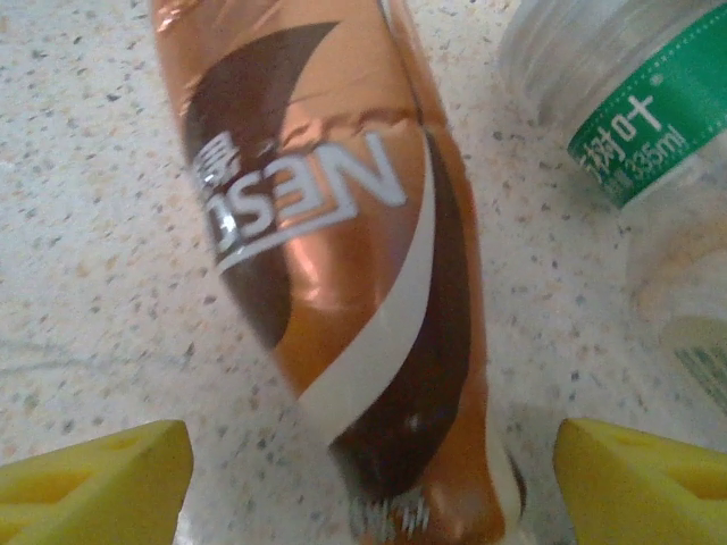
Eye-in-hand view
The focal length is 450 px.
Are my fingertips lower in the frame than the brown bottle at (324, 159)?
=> Yes.
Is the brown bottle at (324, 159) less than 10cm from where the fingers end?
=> Yes.
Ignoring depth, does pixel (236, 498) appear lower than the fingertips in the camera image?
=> Yes.
